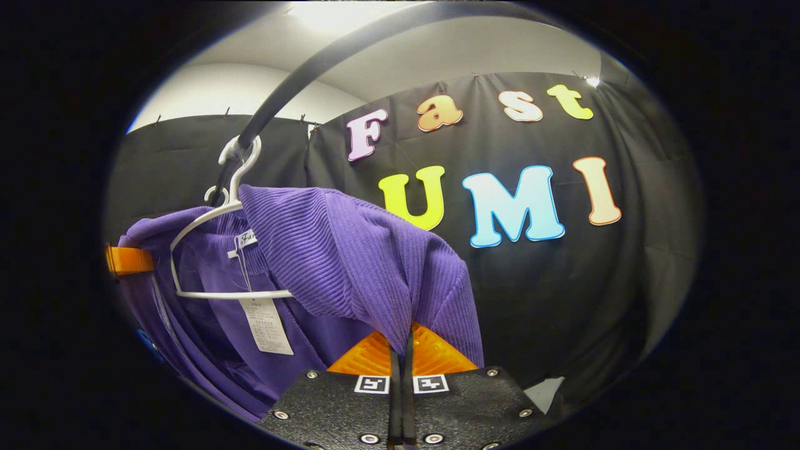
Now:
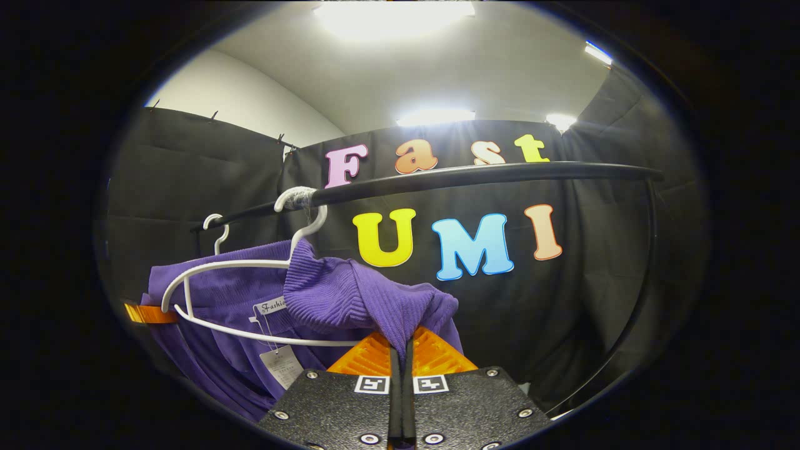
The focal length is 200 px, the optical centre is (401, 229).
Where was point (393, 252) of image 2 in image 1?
[422, 216]
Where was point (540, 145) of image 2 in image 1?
[576, 95]
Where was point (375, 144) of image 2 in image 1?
[394, 107]
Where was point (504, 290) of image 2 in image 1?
[552, 263]
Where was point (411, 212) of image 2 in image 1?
[439, 170]
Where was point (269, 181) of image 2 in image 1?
[295, 158]
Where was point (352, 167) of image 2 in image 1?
[374, 131]
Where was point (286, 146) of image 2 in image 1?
[310, 125]
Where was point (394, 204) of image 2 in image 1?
[421, 163]
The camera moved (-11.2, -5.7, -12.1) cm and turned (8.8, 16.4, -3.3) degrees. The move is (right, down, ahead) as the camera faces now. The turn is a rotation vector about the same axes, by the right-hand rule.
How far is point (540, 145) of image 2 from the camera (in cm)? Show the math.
Match in image 1: (576, 95)
Lens distortion: too large to triangulate
Depth: about 88.9 cm
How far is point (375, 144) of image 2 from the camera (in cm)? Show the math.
Match in image 1: (394, 107)
Lens distortion: too large to triangulate
Depth: about 109.9 cm
